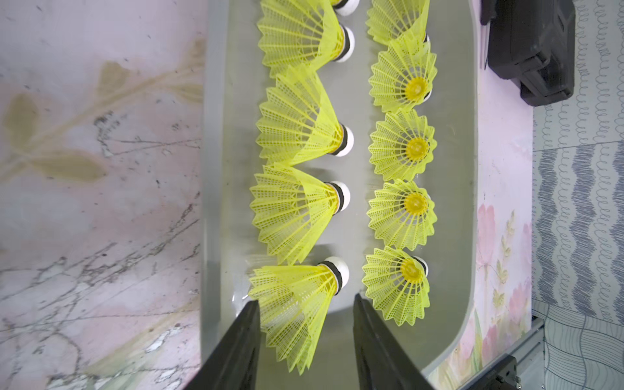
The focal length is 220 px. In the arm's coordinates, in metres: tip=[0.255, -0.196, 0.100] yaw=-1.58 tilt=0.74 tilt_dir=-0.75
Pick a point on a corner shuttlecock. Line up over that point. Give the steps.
Corner shuttlecock: at (290, 287)
Going straight down, the gripper lands at: (256, 271)
Gap right in the picture ≈ 0.016 m
Gap up in the picture ≈ -0.007 m
Picture right, in the arm's axes = (cos(yaw), sin(yaw)) = (cos(-1.58), sin(-1.58)) = (-0.009, -1.000)
Picture up, in the arm's axes = (-sin(yaw), cos(yaw)) = (1.000, -0.009)
Move = gap right · picture right + gap up · picture up = 0.016 · (-0.009, -1.000) + (-0.007) · (1.000, -0.009) = (-0.007, -0.016) m
New position = tip + move = (0.255, -0.196) + (-0.007, -0.016) = (0.248, -0.212) m
Length of the move = √((-0.007)² + (-0.016)²) = 0.017 m
Lined up to begin with (within 0.02 m)? 0.017 < 0.02, so yes
